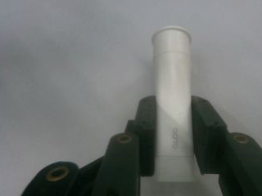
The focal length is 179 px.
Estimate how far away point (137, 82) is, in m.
0.137
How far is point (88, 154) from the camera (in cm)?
11.7
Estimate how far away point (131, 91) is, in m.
0.134
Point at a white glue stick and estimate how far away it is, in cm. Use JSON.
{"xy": [173, 110], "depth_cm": 8.0}
